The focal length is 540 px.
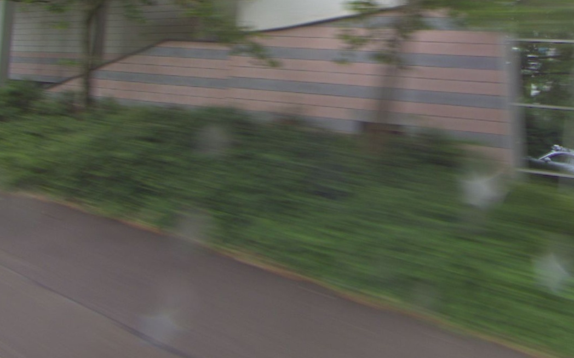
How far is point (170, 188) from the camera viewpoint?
647cm

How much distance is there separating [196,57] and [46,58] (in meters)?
13.0

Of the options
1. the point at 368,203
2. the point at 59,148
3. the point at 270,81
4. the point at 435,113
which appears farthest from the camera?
the point at 270,81

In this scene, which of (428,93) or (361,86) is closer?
(428,93)

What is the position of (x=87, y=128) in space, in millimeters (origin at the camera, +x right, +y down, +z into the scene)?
(-2606, -664, 7781)

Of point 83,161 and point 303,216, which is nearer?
point 303,216

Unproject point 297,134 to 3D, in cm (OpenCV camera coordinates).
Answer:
(13, -53, 672)

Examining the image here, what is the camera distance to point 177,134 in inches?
277

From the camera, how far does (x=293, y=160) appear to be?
6.18 m

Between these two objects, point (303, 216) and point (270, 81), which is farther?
point (270, 81)

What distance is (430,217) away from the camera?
4819 mm

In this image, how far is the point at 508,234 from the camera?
4430mm

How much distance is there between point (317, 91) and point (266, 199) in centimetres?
716

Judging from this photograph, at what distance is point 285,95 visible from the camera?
503 inches

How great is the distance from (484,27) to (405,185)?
98.3 inches

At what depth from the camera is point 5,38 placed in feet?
76.7

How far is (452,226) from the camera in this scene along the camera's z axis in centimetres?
438

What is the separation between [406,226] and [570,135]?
263 inches

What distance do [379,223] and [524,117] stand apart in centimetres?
711

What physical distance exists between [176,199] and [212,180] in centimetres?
43

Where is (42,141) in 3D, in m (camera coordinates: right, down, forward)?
(-3.60, -0.57, 8.89)

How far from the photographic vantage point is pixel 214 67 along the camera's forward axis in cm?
1496

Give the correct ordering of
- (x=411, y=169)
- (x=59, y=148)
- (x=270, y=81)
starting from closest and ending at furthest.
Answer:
(x=411, y=169) → (x=59, y=148) → (x=270, y=81)
